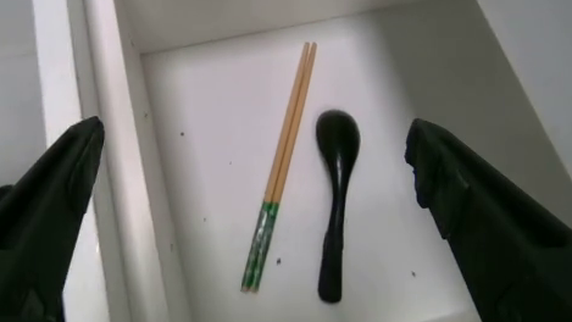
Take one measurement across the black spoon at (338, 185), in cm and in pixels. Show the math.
Actual size ≈ 15.0 cm
Opposite edges: (337, 110), (340, 298)
Apparent size = √((340 - 337)² + (298 - 110)²) = 188 px
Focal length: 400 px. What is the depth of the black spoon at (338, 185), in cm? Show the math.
Distance from the camera = focal length · actual size / apparent size = 400 · 15.0 / 188 = 31.9 cm
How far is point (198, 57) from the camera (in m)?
0.372
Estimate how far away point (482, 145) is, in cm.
32.9
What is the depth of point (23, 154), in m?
0.673
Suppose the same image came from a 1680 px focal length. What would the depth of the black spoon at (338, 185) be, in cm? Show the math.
Distance from the camera = focal length · actual size / apparent size = 1680 · 15.0 / 188 = 134.0 cm
